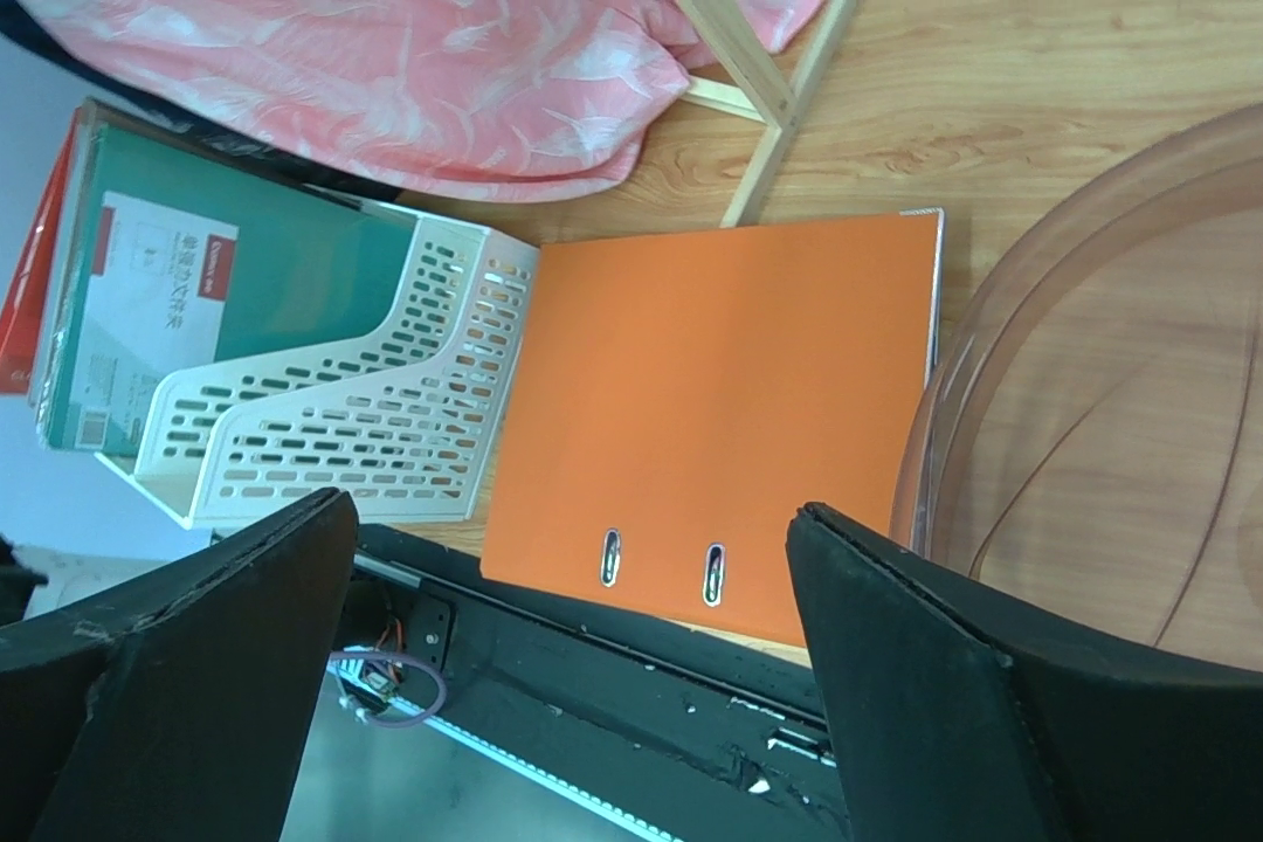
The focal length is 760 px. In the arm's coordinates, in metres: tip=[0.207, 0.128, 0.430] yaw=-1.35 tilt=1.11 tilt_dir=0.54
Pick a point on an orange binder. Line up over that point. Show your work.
Orange binder: pixel (725, 346)
Going straight down, the gripper lands at: (914, 512)
Gap right in the picture ≈ -0.110 m
Gap up in the picture ≈ 0.118 m
Picture right, in the arm's axes = (cos(yaw), sin(yaw)) = (cos(-1.35), sin(-1.35)) = (0.219, -0.976)
Picture up, in the arm's axes = (-sin(yaw), cos(yaw)) = (0.976, 0.219)
Move = gap right × picture right + gap up × picture up = -0.110 × (0.219, -0.976) + 0.118 × (0.976, 0.219) = (0.091, 0.133) m
New position = tip + move = (0.207, 0.128) + (0.091, 0.133) = (0.298, 0.261) m
Distance to move = √(0.091² + 0.133²) = 0.161 m
Already lined up (within 0.02 m)? 0.161 ≥ 0.02, so no
